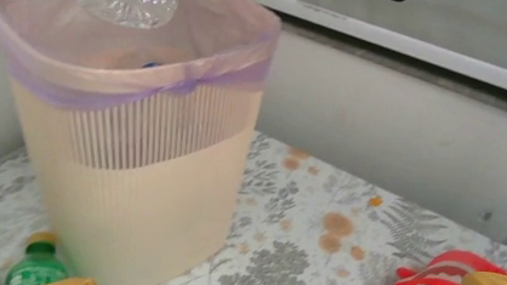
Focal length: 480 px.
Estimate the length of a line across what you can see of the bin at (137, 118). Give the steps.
Physical span ≈ 23.2 cm
Opposite edges: (27, 148), (263, 84)
Span in pixels = √((263 - 27)² + (148 - 84)²) = 245 px
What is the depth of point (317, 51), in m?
0.885
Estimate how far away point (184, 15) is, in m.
0.587
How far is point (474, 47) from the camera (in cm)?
72.5
